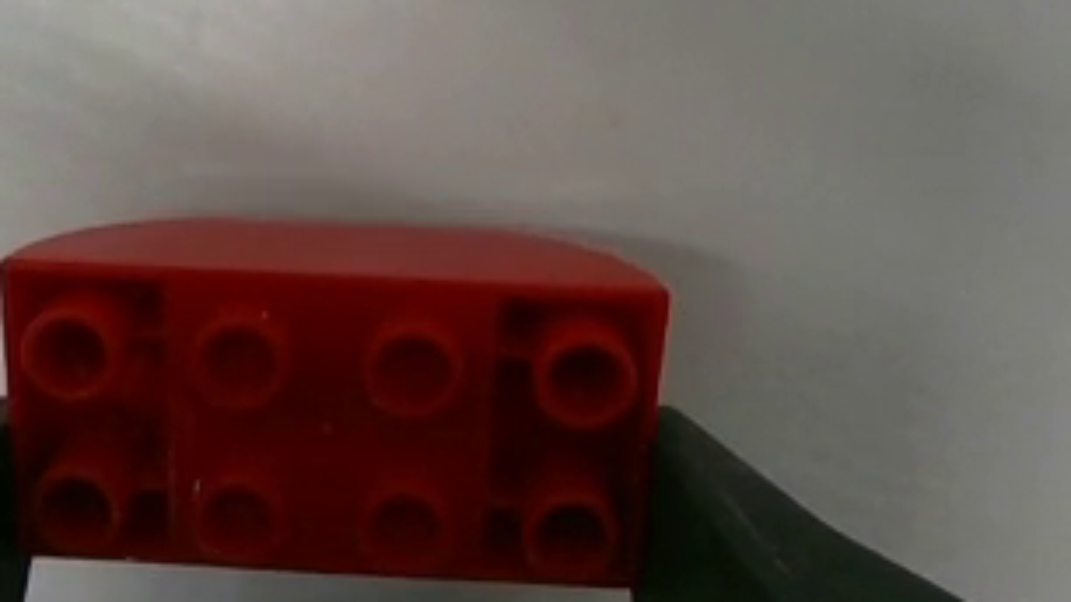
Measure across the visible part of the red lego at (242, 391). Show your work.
Physical size ≈ 6.1 cm
Edge pixels: (9, 380), (656, 413)
Size in pixels = √((656 − 9)² + (413 − 380)²) = 648 px
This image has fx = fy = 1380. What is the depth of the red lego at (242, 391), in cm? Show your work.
Depth = focal length × physical size / size in pixels = 1380 × 6.1 / 648 = 13.0 cm
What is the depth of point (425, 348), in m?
0.128
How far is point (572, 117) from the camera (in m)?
0.152
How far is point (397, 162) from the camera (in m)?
0.154
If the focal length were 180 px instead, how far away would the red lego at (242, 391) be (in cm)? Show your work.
Depth = focal length × physical size / size in pixels = 180 × 6.1 / 648 = 1.7 cm
